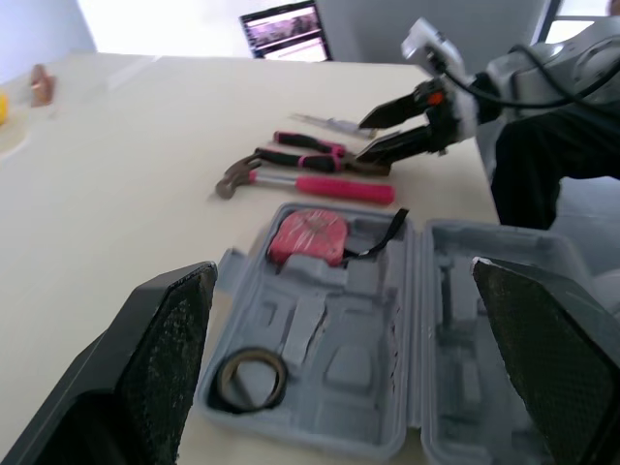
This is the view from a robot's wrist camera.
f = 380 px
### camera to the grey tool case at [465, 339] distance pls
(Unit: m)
around 0.242 m

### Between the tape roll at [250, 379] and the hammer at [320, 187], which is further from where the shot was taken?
the hammer

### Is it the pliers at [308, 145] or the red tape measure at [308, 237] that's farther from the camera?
the pliers

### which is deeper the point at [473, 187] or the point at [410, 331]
the point at [473, 187]

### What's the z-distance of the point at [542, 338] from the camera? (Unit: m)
around 0.073 m

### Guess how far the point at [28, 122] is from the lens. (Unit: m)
around 0.561 m

